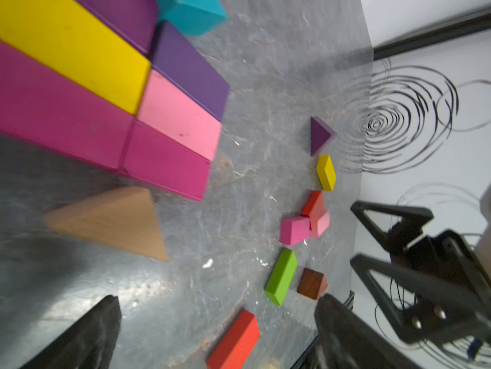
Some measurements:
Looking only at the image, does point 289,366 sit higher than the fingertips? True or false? False
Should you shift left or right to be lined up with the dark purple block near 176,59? Left
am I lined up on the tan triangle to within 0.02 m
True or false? False
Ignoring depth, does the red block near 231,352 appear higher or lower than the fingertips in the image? Lower
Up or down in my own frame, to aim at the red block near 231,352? Down
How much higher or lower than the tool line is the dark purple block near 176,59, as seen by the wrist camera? Up: 0.096 m
